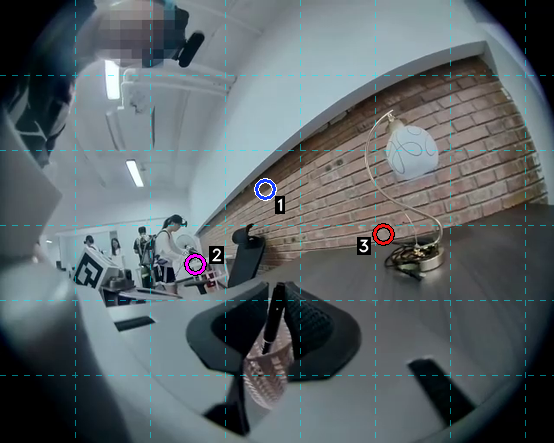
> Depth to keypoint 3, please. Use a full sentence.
The z-distance from the camera to keypoint 3 is 19.8 inches.
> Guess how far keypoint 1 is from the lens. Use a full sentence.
Looking through the camera, keypoint 1 is about 43.5 inches away.
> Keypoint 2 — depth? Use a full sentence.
In this image, the depth of keypoint 2 is roughly 58.1 inches.
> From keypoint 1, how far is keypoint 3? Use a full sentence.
Going straight from keypoint 1 to keypoint 3 covers 35.6 inches.
